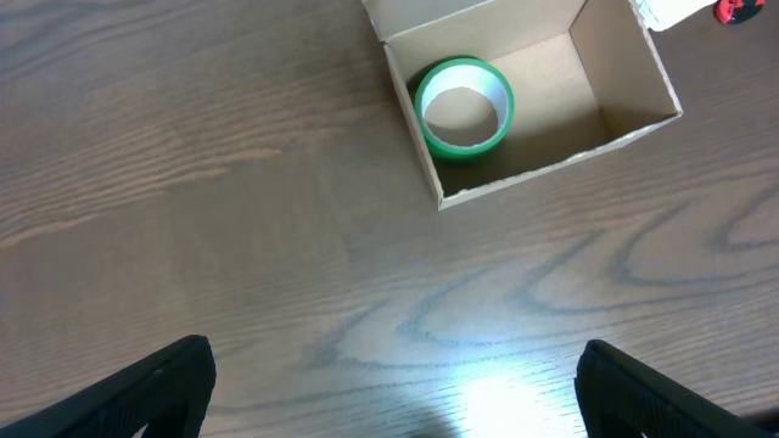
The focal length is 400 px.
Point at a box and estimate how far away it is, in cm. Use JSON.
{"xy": [569, 48], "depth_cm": 40.0}
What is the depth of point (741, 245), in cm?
36.9
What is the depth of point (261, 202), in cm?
42.0
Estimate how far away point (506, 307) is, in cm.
38.6
